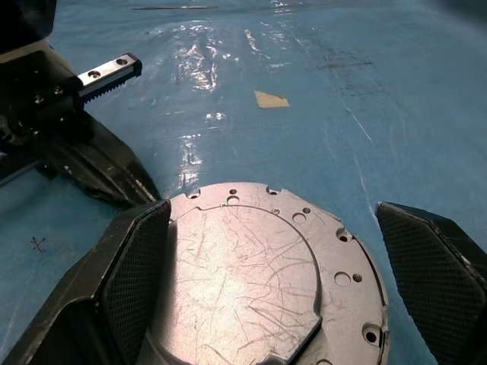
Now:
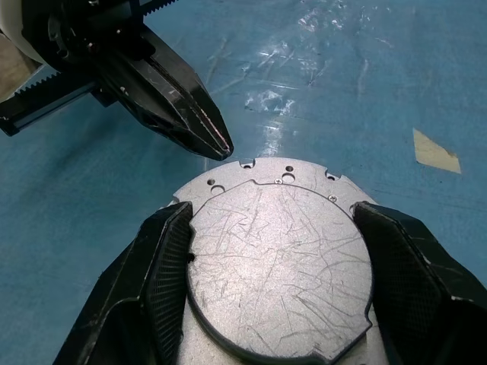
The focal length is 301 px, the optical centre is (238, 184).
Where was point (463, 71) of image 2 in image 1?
[281, 52]
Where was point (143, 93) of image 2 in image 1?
moved
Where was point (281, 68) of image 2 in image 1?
[153, 80]
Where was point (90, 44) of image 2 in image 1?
moved
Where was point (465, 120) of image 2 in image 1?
[287, 78]
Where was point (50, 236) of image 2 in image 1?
out of view
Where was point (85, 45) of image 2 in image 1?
moved
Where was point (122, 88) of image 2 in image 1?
moved
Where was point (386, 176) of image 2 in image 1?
[241, 120]
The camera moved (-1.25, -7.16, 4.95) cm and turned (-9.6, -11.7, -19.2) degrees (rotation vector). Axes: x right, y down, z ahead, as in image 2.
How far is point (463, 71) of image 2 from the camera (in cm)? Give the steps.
Same point in image 1: (281, 52)
Lens distortion: too large to triangulate
Estimated depth ≈ 22.3 cm
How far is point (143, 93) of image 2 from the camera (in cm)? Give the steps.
Same point in image 1: it moved, so can't triangulate
Estimated depth ≈ 12.1 cm
